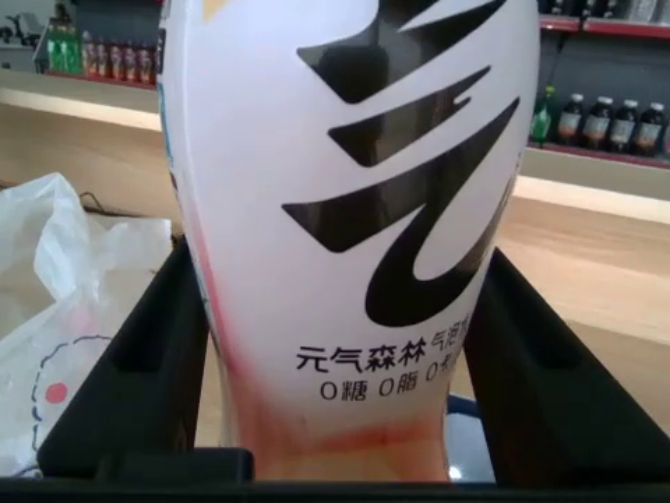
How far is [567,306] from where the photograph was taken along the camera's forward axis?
1.603ft

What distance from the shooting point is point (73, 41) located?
1.801m

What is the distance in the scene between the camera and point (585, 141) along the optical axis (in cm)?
168.8

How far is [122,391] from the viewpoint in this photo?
72mm

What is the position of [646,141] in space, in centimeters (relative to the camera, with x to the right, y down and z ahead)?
(103.4, -36.6, 159.6)

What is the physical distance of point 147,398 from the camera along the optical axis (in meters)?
0.072

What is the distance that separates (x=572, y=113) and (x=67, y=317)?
1.816 metres

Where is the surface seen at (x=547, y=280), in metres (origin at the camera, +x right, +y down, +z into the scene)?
(0.218, 0.030, 0.488)

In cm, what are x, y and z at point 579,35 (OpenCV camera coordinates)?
(88.1, -78.1, 171.3)

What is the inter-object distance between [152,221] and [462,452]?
0.312m

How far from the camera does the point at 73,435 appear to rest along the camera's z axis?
0.210 feet

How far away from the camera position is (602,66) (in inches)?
68.32

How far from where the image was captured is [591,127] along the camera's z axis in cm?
163.7

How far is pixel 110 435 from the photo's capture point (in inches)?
2.55
